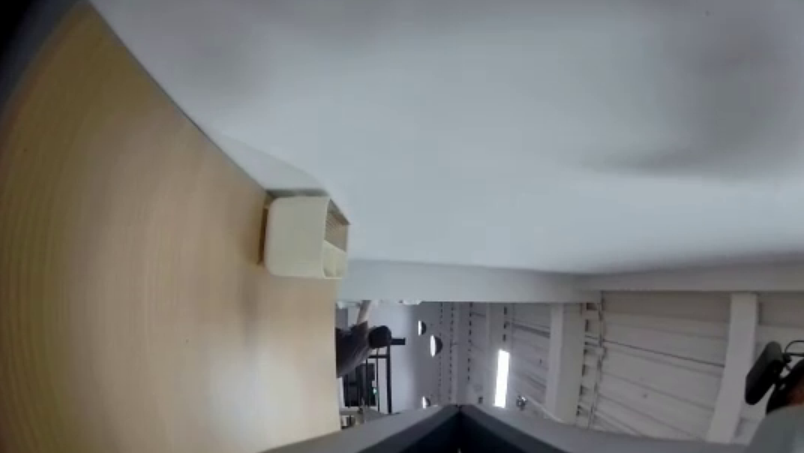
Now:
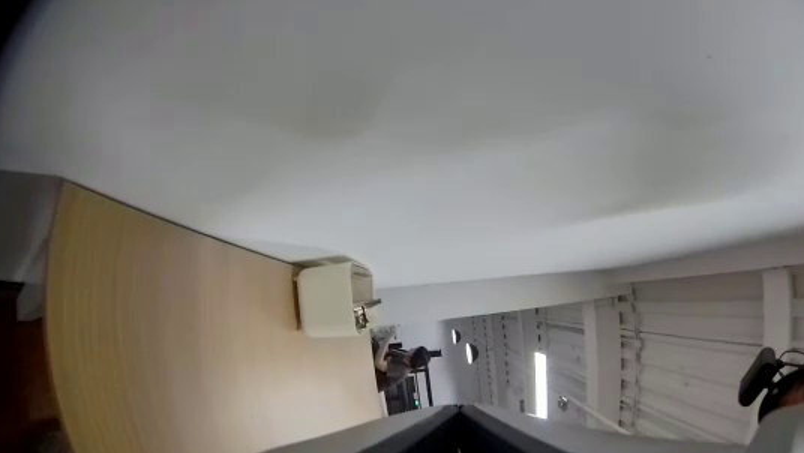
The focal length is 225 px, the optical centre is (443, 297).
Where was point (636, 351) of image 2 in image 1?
[598, 359]
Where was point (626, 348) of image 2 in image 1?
[588, 355]
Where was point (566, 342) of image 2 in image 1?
[530, 344]
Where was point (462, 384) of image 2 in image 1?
[423, 378]
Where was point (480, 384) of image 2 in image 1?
[441, 379]
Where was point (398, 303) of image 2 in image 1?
[368, 278]
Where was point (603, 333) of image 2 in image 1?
[568, 339]
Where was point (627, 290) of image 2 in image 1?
[597, 298]
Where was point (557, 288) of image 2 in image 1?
[530, 287]
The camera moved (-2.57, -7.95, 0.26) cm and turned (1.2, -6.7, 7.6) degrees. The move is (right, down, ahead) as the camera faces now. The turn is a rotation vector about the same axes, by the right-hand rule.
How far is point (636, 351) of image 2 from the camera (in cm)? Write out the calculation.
Match in image 1: (598, 359)
Lens distortion: too large to triangulate
Depth ≈ 165.8 cm
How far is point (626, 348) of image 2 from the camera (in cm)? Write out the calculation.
Match in image 1: (588, 355)
Lens distortion: too large to triangulate
Depth ≈ 178.6 cm
